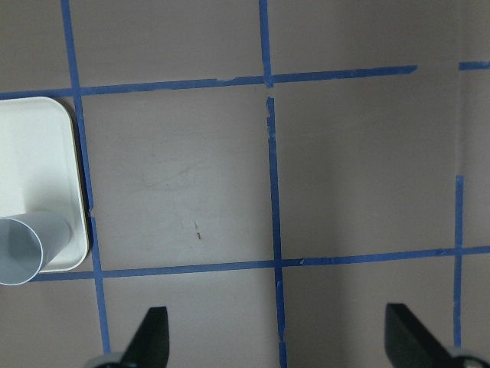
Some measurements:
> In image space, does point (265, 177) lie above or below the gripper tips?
above
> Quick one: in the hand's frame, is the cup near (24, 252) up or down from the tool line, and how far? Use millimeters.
down by 58 mm
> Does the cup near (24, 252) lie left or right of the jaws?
left
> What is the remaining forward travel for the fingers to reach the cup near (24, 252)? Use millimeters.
275 mm
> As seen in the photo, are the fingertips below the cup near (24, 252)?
yes
